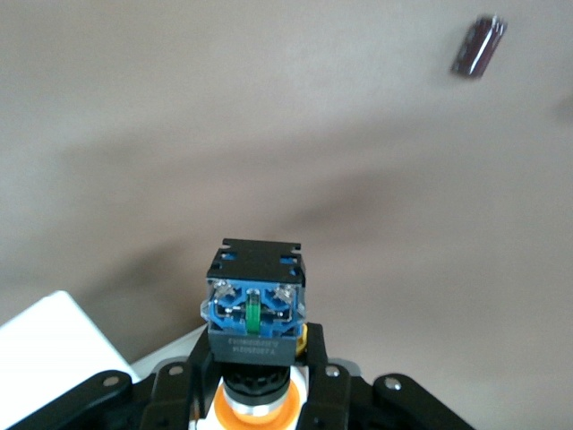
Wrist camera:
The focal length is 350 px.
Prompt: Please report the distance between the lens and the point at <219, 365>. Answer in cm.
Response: 14.4 centimeters.

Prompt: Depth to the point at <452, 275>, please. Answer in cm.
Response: 45.0 centimeters.

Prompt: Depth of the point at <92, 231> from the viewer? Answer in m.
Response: 0.516 meters.

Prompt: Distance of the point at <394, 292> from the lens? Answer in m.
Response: 0.471 meters.

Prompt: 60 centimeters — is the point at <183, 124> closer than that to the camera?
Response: Yes.

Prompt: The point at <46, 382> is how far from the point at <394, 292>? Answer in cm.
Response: 40.3 centimeters.

